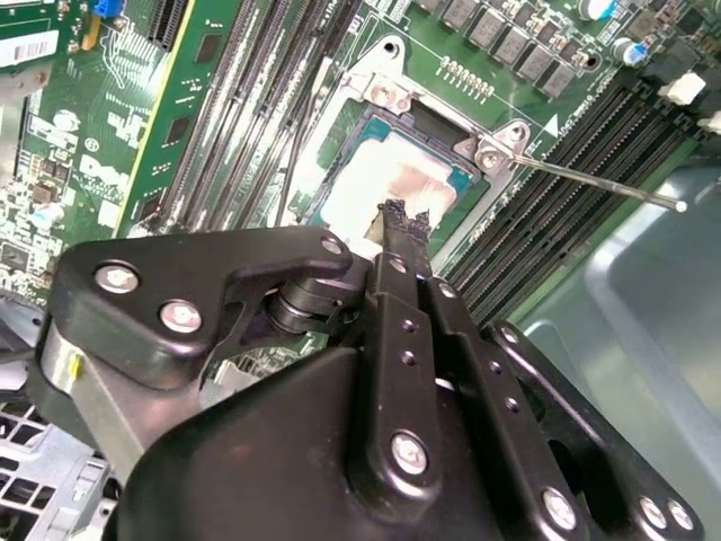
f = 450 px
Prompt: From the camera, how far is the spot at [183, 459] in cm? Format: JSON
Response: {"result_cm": 5.3}

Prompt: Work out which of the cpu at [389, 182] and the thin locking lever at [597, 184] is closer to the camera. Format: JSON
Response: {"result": "thin locking lever"}

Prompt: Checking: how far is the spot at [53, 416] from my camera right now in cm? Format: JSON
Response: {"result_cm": 7.7}

